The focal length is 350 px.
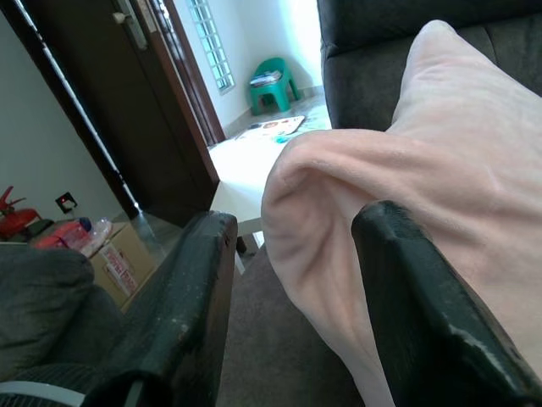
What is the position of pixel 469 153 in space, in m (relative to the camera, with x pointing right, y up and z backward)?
(0.102, 0.025, -0.180)

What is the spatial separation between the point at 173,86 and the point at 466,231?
42.77 inches

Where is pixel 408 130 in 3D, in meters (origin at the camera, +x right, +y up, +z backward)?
(0.092, 0.048, -0.236)

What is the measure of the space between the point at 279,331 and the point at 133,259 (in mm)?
804

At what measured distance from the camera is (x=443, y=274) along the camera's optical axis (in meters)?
0.065

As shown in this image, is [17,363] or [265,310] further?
[17,363]

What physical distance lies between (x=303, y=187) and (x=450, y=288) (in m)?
0.109

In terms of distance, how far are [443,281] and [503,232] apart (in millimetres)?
121

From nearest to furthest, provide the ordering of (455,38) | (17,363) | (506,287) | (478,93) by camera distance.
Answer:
(506,287)
(478,93)
(455,38)
(17,363)

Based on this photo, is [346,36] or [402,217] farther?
[346,36]

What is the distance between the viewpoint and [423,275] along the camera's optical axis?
2.53 inches

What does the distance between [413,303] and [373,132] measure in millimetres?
123

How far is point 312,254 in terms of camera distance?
18.2 cm

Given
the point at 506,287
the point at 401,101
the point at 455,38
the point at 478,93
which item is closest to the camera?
the point at 506,287

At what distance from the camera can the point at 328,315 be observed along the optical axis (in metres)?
0.182

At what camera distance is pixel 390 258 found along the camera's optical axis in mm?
73

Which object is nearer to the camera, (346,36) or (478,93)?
(478,93)

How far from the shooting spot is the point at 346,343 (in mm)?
180

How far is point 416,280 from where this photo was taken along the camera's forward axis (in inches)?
2.52

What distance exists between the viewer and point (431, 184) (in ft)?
0.516

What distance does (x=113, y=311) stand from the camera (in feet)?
2.387

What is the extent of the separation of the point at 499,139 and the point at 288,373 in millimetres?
243

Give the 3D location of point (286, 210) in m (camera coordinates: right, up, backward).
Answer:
(0.006, -0.005, -0.173)
